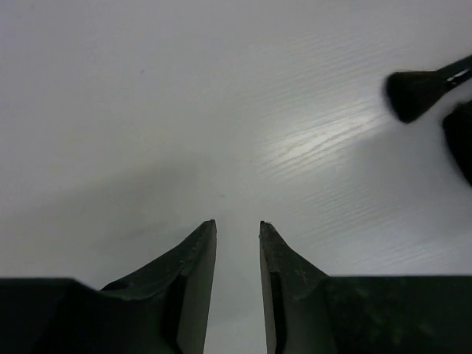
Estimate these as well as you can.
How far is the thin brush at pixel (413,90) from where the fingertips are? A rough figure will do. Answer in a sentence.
It's 17 centimeters.

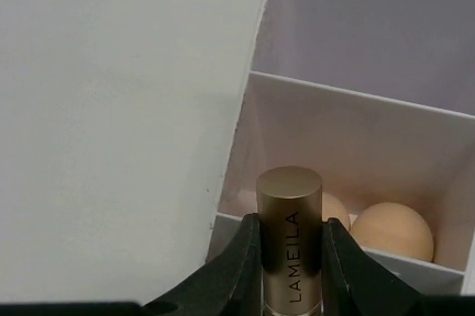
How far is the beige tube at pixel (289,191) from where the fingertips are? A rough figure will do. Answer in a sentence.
It's 3 centimeters.

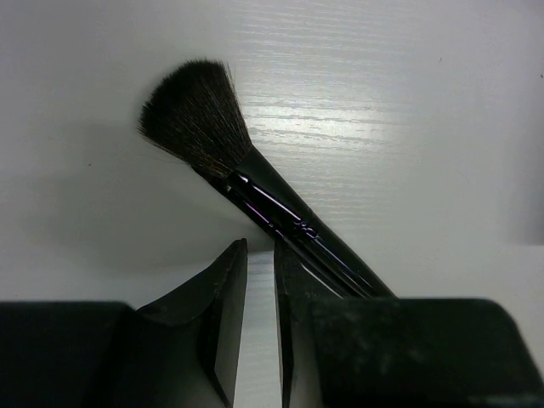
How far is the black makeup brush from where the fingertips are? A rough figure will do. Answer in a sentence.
It's 6 centimeters.

